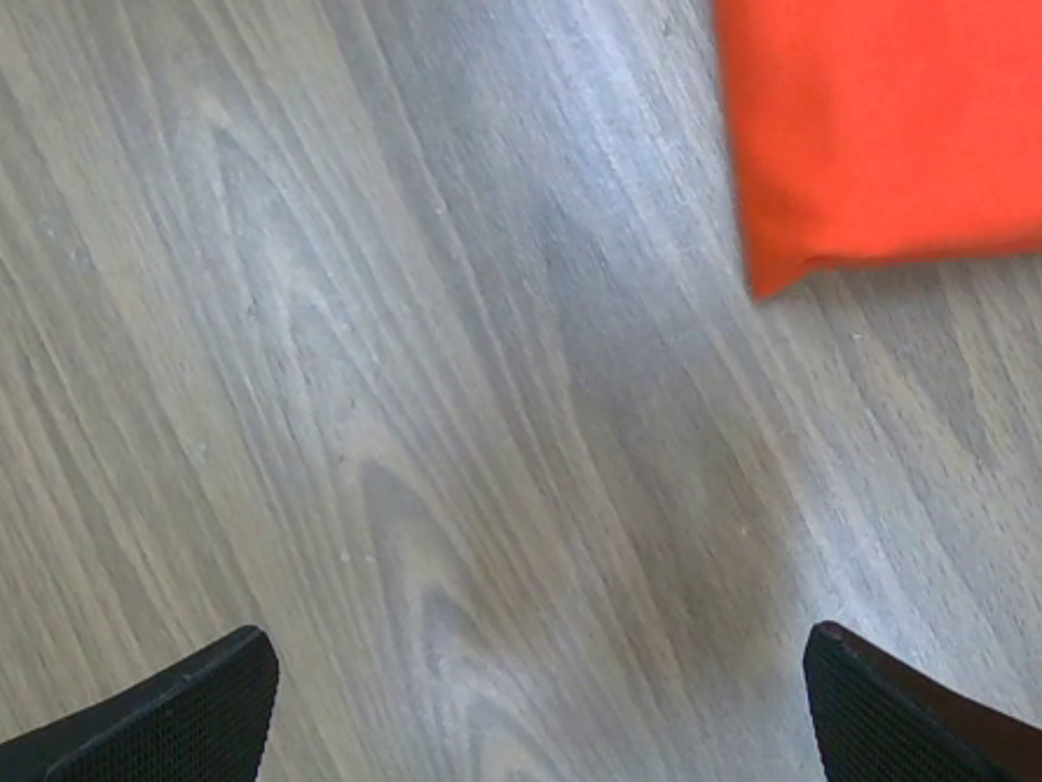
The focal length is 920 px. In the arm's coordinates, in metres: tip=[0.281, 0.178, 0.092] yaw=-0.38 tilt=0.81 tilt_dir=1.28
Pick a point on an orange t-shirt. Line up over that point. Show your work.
Orange t-shirt: at (926, 108)
Where the gripper would land: (576, 583)
Error right in the image ≈ 0.079 m
Error up in the image ≈ 0.106 m
Image right, in the arm's axes = (cos(yaw), sin(yaw)) = (cos(-0.38), sin(-0.38)) = (0.929, -0.371)
Image up, in the arm's axes = (-sin(yaw), cos(yaw)) = (0.371, 0.929)
Move = error right × image right + error up × image up = 0.079 × (0.929, -0.371) + 0.106 × (0.371, 0.929) = (0.113, 0.069) m
Target = tip + move = (0.281, 0.178) + (0.113, 0.069) = (0.394, 0.247) m
Distance to move = √(0.113² + 0.069²) = 0.132 m
Lined up to begin with (within 0.02 m)? 0.132 ≥ 0.02, so no
